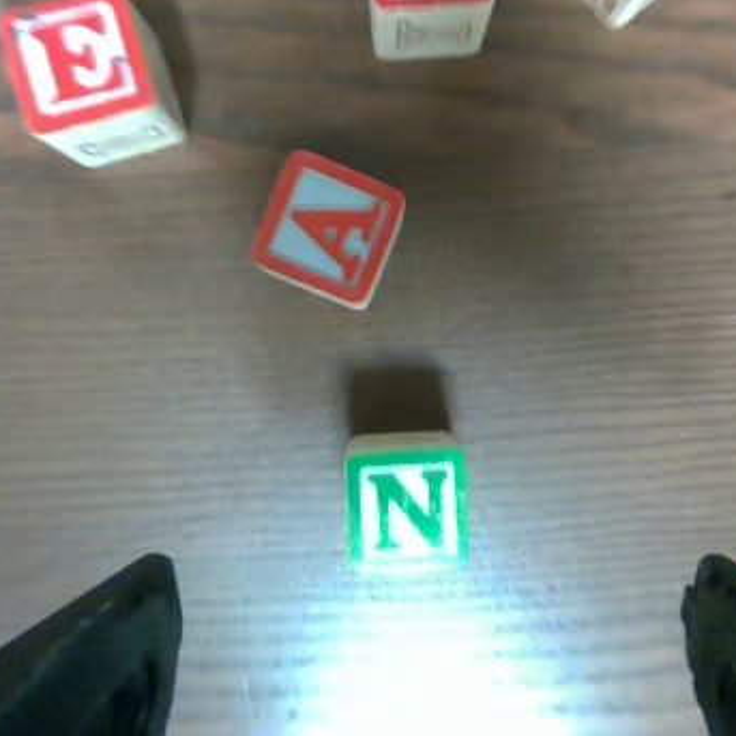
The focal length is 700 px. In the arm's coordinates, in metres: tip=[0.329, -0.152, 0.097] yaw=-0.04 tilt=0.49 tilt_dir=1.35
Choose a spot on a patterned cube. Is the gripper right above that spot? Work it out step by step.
Patterned cube: pixel (406, 466)
Where the gripper would land: (395, 496)
Offset right in the image ~ 0.003 m
Offset up in the image ~ 0.007 m
Image right, in the arm's axes = (cos(yaw), sin(yaw)) = (cos(-0.04), sin(-0.04)) = (0.999, -0.040)
Image up, in the arm's axes = (-sin(yaw), cos(yaw)) = (0.040, 0.999)
Move = offset right * image right + offset up * image up = 0.003 * (0.999, -0.040) + 0.007 * (0.040, 0.999) = (0.003, 0.007) m
Target = tip + move = (0.329, -0.152) + (0.003, 0.007) = (0.332, -0.145) m
Length of the move = sqrt(0.003**2 + 0.007**2) = 0.008 m
Lined up (within 0.02 m)? 0.008 < 0.02, so yes
